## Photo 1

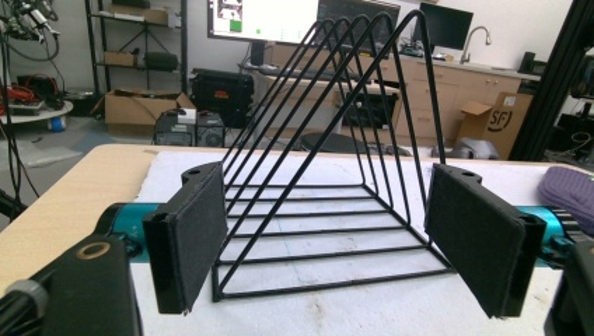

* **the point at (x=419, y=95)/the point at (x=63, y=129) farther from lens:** The point at (x=419, y=95).
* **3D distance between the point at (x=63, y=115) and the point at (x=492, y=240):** 2.93 meters.
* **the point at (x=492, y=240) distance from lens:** 0.07 meters.
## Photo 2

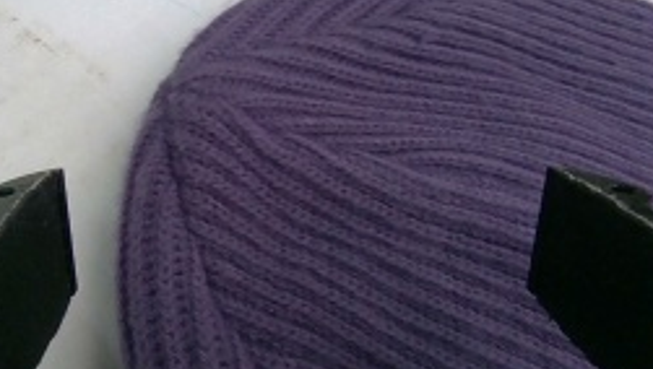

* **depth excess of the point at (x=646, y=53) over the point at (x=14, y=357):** 0.11 meters.
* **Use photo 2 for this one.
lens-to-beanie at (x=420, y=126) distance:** 0.15 meters.
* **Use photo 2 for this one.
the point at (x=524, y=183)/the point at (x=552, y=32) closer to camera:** The point at (x=524, y=183).
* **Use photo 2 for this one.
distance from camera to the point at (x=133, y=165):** 0.13 meters.
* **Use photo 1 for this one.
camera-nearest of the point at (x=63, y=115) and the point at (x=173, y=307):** The point at (x=173, y=307).
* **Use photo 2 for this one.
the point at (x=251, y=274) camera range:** 0.11 meters.
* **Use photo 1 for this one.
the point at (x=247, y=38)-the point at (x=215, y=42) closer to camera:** The point at (x=247, y=38).
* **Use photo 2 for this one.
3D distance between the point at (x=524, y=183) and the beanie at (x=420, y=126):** 0.03 meters.
